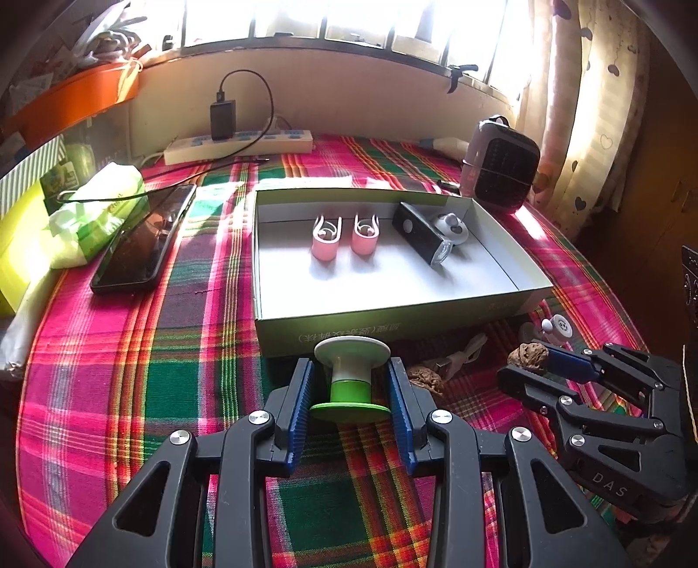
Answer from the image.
Which is at a greater distance from the camera, the plaid worktop at column 174, row 372 or pixel column 241, row 127? Tell me briefly.
My answer is pixel column 241, row 127.
The green-and-white spool at column 351, row 380 — depth? Tell me briefly.
That's 10.4 centimetres.
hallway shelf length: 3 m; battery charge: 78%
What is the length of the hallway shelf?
The hallway shelf is 3 m long.
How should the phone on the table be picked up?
Gently by its edges, avoiding the screen.
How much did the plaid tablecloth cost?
Can't tell from the photo.
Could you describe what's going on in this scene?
A black gripper with blue pads is holding a green and white object over a table with a bright plaid cloth. Behind it is an open shallow box with two pink items and a dark one inside, with a phone and a green packet off to the left. A window and a pale curtain are in the background, and another black gripper is on the right.
